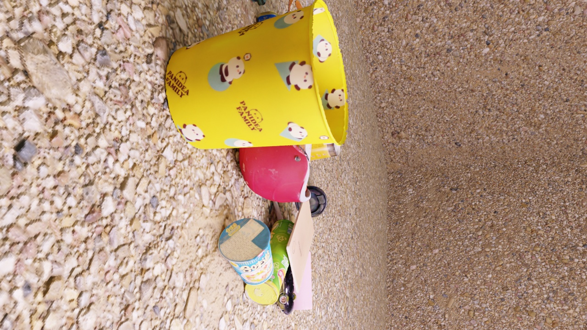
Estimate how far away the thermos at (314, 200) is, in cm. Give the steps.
Edge pixels: (315, 186), (299, 209)
Real size across the view ≈ 8.6 cm
Apparent size = sqrt((315 - 299)^2 + (209 - 186)^2) = 28 px
Focal length ≈ 420 px
Distance from the camera = focal length * real size / apparent size = 420 * 8.6 / 28 = 129.0 cm
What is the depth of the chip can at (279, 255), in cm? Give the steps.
Edge pixels: (293, 223), (255, 303)
Real size across the view ≈ 19.7 cm
Apparent size = sqrt((293 - 255)^2 + (303 - 223)^2) = 89 px
Distance from the camera = focal length * real size / apparent size = 420 * 19.7 / 89 = 93.0 cm
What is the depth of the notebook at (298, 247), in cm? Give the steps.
Edge pixels: (308, 201), (296, 293)
Real size across the view ≈ 22.4 cm
Apparent size = sqrt((308 - 296)^2 + (293 - 201)^2) = 93 px
Distance from the camera = focal length * real size / apparent size = 420 * 22.4 / 93 = 101.2 cm
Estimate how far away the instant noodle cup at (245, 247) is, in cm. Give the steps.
Edge pixels: (245, 218), (245, 283)
Real size across the view ≈ 12.5 cm
Apparent size = 283 - 218 = 65 px
Distance from the camera = focal length * real size / apparent size = 420 * 12.5 / 65 = 80.8 cm
